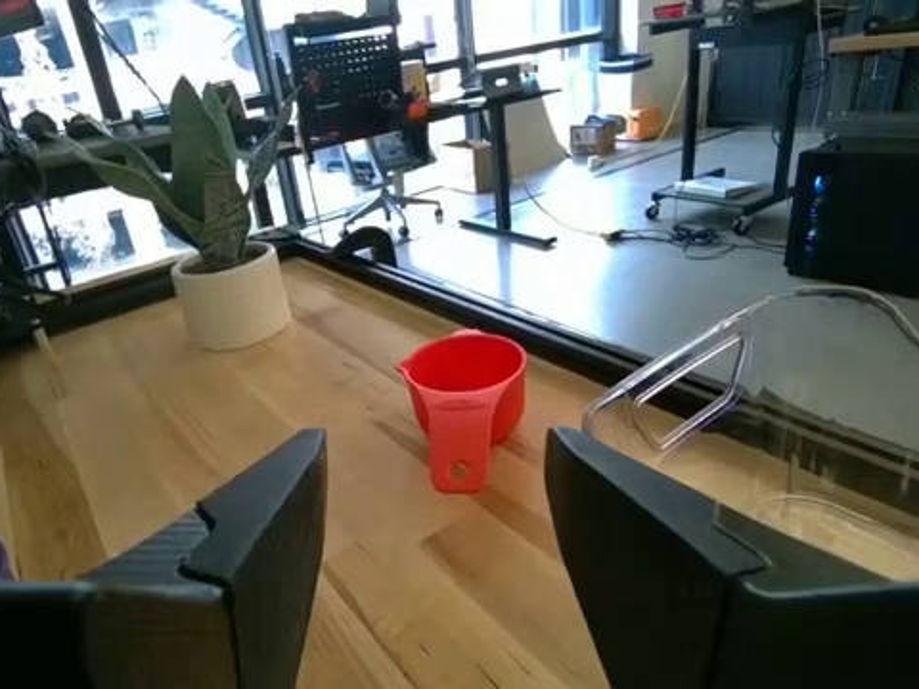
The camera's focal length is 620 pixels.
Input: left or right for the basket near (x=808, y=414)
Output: Right.
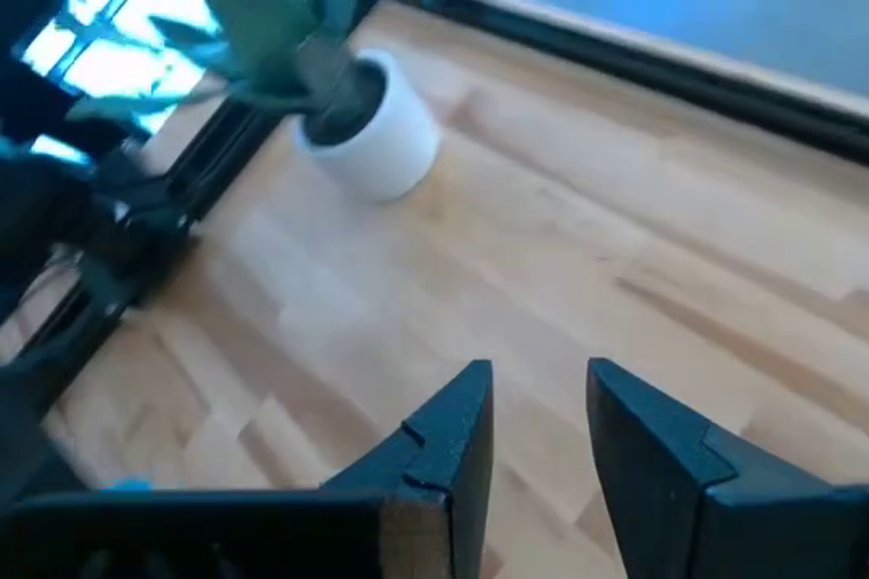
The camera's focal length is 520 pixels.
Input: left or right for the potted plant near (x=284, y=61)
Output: Left.
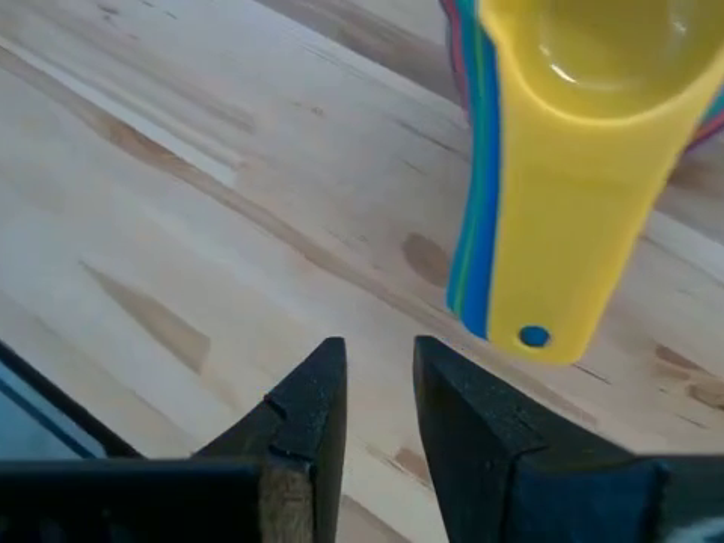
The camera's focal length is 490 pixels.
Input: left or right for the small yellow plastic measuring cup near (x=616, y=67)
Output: Right.
